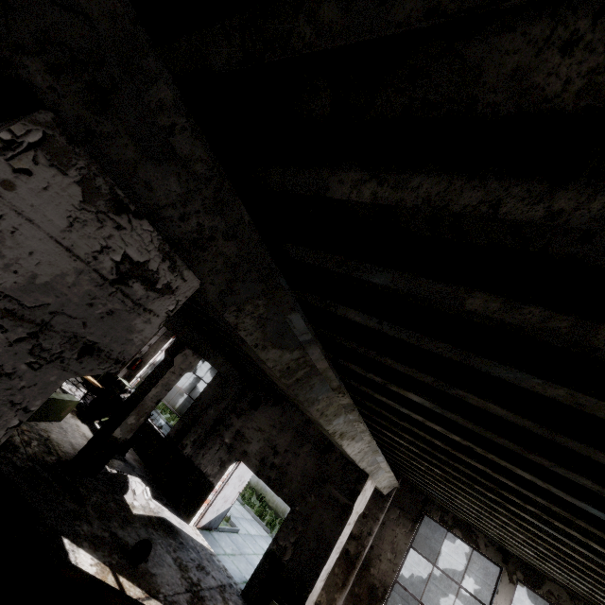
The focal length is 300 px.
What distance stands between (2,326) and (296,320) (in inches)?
59.8

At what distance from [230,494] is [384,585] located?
5.32 m

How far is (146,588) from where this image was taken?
568cm

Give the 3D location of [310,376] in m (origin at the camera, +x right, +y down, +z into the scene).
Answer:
(0.07, 0.68, 2.75)

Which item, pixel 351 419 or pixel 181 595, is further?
pixel 181 595

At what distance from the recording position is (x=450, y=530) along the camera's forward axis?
715cm

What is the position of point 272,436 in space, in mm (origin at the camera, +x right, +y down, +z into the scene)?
(-967, 4346, 9828)

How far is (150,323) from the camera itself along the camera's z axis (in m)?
1.37

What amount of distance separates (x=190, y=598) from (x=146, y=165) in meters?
8.53

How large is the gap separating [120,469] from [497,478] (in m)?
10.2

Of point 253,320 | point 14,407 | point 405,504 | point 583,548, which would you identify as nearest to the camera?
point 14,407

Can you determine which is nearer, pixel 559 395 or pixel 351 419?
pixel 559 395

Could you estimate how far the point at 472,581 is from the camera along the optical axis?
13.3m

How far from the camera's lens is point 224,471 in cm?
965

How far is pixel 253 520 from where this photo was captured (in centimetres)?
1394

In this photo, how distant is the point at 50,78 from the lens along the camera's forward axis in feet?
3.19

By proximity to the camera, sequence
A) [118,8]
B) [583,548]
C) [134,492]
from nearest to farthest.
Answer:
[118,8] → [583,548] → [134,492]

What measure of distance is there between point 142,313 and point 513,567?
9.11m

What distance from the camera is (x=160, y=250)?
1.31m

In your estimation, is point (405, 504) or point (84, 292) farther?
point (405, 504)

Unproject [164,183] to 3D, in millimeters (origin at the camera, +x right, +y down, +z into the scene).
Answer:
(-591, -510, 1301)

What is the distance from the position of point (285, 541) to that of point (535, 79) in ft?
32.8

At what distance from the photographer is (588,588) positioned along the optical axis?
4598mm
